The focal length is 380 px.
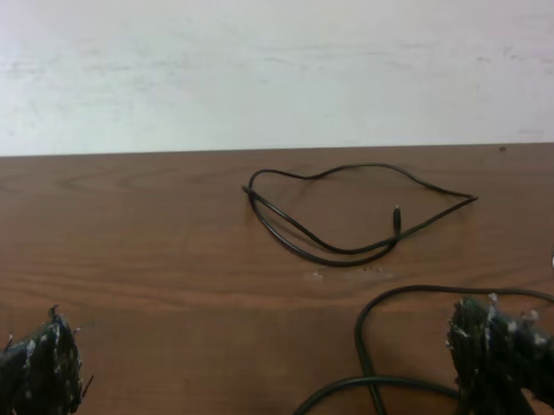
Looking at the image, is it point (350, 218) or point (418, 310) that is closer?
point (418, 310)

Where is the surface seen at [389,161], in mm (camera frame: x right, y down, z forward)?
(164, -67, 563)

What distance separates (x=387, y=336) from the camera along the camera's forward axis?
299 mm

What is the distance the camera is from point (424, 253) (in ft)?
1.266

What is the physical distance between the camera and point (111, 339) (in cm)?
29.5

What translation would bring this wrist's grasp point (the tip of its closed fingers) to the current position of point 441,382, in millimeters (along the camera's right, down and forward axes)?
(120, 86, 171)

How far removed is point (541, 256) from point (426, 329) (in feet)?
0.537

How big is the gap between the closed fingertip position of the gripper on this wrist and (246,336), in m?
0.216

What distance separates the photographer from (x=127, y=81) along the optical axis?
55.5 cm

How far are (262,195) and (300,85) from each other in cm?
18.6

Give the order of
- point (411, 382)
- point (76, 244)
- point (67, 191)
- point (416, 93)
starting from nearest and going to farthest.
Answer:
point (411, 382)
point (76, 244)
point (67, 191)
point (416, 93)

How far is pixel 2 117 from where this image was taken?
0.584m

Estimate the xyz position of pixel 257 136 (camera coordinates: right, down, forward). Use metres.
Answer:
(-0.031, -0.113, 0.596)

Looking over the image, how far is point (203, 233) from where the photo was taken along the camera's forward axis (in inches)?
16.56

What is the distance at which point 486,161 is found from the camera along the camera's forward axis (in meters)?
0.558

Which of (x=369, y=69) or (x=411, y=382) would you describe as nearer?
(x=411, y=382)

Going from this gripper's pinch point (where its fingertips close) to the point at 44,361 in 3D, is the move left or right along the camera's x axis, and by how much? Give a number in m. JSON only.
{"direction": "left", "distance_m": 0.044}

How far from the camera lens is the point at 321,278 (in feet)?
1.167

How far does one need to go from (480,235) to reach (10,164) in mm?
692

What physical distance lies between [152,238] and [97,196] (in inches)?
5.64

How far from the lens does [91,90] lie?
0.562 metres

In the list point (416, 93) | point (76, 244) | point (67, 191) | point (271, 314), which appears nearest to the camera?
point (271, 314)

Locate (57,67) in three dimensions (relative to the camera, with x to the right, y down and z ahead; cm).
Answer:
(-33.6, -21.4, 54.5)

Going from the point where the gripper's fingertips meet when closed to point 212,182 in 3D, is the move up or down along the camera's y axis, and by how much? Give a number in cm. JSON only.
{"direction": "up", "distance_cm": 6.9}

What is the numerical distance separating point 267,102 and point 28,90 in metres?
0.379

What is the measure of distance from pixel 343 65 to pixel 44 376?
1.785 feet

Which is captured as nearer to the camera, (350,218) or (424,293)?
(424,293)
